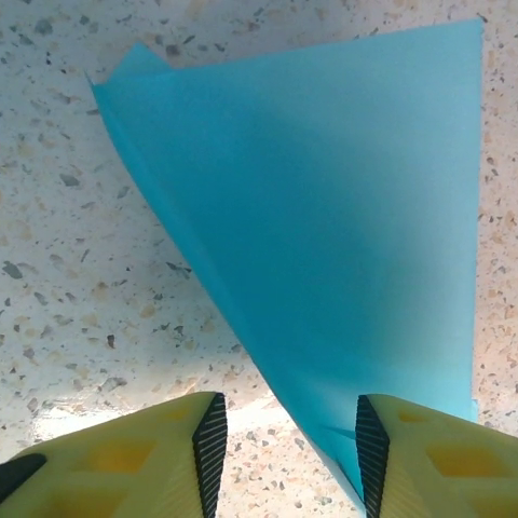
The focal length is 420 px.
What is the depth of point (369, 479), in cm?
8.6
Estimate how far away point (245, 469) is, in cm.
12.4
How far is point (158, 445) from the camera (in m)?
0.07
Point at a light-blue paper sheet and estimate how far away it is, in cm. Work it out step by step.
Position in the image: (309, 175)
Edges: (287, 52), (317, 450)
Size in pixels = sqrt((317 - 287)^2 + (450 - 52)^2) = 399 px
True size ≈ 11.4 cm
Depth = focal length * true size / size in pixels = 420 * 11.4 / 399 = 12.0 cm
